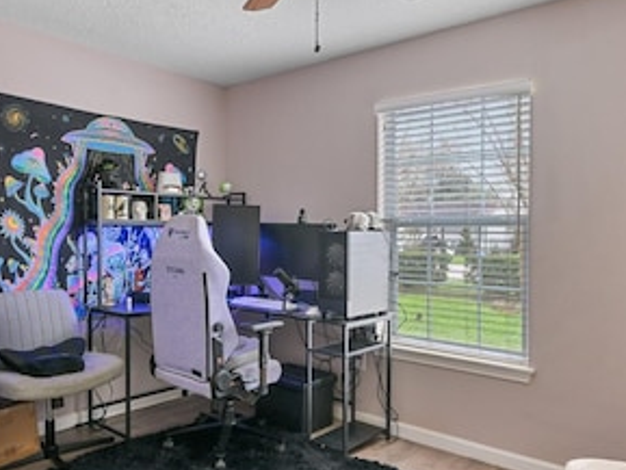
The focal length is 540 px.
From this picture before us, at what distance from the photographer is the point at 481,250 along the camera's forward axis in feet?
10.3

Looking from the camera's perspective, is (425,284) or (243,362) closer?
(243,362)

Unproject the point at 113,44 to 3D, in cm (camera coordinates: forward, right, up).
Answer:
(329, -127, 120)

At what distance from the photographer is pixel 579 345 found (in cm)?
279

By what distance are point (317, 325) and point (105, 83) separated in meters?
2.13

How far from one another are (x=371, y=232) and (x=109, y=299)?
1759 millimetres

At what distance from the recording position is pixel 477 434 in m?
3.09

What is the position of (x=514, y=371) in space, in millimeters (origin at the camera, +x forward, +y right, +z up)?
(2961, 1023, -706)

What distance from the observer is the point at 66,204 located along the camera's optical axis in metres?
3.28

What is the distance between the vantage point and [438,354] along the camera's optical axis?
10.5 ft

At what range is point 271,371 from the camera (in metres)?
2.93

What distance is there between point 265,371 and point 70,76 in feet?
7.12

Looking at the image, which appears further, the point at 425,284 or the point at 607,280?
the point at 425,284

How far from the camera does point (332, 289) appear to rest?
311cm

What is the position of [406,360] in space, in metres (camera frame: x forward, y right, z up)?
(3.35, 0.53, -0.75)

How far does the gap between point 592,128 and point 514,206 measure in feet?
1.71

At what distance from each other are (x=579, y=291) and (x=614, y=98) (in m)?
0.92

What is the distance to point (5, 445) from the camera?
8.60 feet

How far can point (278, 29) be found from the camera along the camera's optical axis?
309 cm

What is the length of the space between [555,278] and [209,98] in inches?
108

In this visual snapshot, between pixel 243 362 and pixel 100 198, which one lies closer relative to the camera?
pixel 243 362
